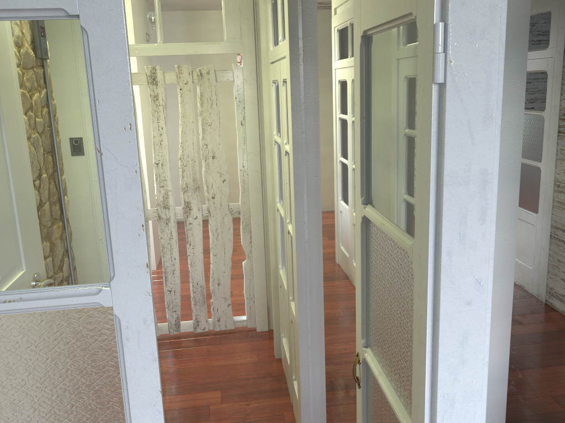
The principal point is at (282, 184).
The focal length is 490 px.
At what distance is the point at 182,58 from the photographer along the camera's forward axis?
6.87m

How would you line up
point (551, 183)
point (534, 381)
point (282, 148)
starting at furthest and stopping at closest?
1. point (551, 183)
2. point (534, 381)
3. point (282, 148)

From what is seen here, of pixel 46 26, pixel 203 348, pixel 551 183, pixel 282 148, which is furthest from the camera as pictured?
pixel 551 183

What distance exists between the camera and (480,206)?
2.91 ft

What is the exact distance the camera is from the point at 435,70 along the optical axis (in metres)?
0.84

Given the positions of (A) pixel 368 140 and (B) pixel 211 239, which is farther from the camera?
(B) pixel 211 239

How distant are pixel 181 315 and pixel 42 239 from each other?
3.64m

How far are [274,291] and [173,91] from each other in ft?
14.2

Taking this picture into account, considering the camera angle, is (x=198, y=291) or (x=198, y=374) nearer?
(x=198, y=374)

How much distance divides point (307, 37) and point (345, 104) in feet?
10.3

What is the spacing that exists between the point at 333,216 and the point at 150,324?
6.50m

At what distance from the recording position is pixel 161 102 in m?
3.55

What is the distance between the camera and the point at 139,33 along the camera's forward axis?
17.3ft

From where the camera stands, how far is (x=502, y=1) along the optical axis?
0.83 metres

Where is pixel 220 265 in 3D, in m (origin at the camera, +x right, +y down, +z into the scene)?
(-0.49, 0.64, 3.85)

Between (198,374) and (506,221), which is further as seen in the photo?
(198,374)

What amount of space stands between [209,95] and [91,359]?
113 inches

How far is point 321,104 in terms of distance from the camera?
23.8 ft

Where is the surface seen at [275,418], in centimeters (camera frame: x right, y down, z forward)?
(-4, 140, 291)

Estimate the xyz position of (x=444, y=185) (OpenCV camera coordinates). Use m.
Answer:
(0.29, 0.00, 0.87)

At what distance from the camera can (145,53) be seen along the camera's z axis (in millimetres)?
3422

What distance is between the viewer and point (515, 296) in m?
4.40

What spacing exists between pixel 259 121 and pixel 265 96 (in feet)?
1.55
